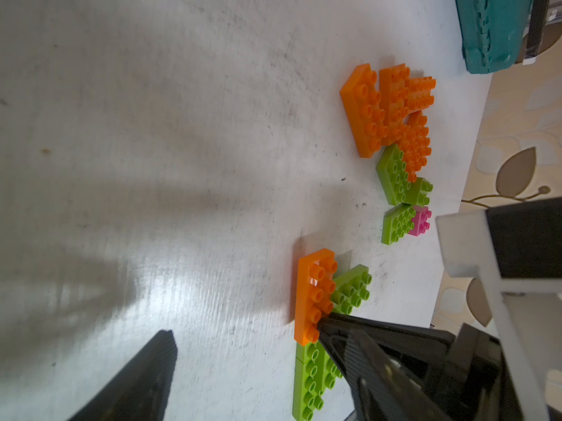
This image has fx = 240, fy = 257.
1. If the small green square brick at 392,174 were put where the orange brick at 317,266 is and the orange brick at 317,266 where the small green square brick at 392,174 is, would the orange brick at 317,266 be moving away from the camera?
yes
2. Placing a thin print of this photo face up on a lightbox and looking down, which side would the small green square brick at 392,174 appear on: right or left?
right
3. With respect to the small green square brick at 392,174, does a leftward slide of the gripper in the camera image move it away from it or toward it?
away from it
